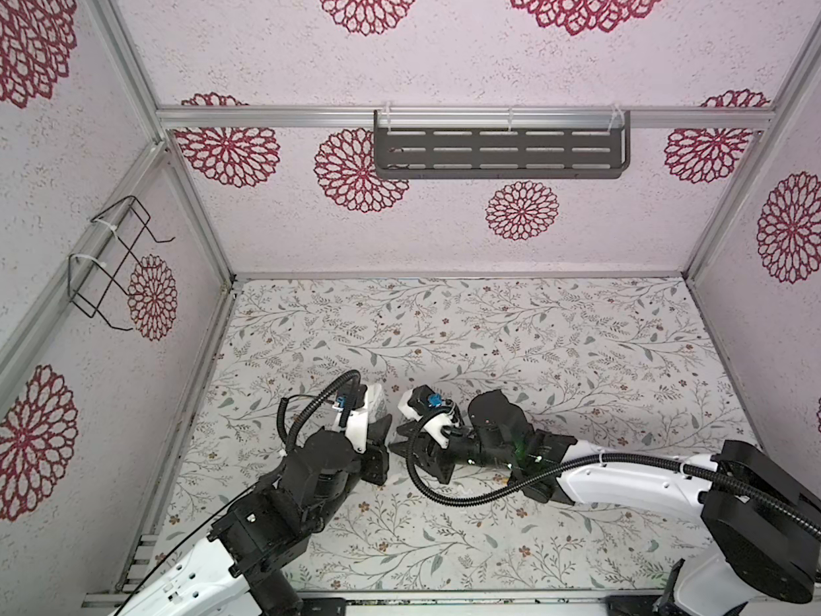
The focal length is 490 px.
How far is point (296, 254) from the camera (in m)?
1.23
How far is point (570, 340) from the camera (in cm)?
111.4
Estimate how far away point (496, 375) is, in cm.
105.2
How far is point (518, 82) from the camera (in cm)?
91.8
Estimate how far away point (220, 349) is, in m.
1.11
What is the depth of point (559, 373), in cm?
105.9
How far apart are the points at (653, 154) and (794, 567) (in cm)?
84.5
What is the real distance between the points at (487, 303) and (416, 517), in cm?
52.4
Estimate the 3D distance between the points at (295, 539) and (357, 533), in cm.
33.3
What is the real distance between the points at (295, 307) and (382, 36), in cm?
61.1
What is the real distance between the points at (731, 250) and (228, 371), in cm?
116.4
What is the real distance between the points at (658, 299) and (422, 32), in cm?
79.7
